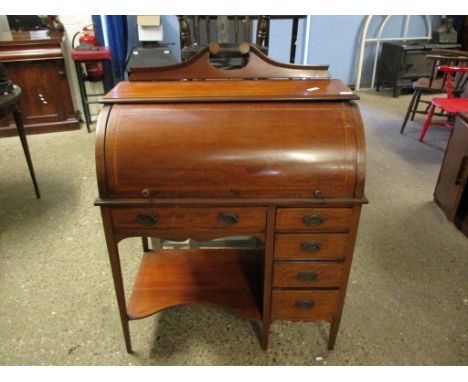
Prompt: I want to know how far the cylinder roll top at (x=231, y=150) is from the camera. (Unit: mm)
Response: 2029 millimeters

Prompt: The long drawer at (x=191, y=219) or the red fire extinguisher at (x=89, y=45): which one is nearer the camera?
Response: the long drawer

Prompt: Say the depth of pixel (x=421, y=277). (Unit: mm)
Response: 2990 millimeters

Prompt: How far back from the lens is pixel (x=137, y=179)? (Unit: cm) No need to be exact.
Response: 204 centimeters

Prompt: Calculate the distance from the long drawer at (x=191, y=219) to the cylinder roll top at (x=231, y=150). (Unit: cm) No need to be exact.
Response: 30 centimeters

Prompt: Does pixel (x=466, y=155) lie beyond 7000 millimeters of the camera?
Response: no

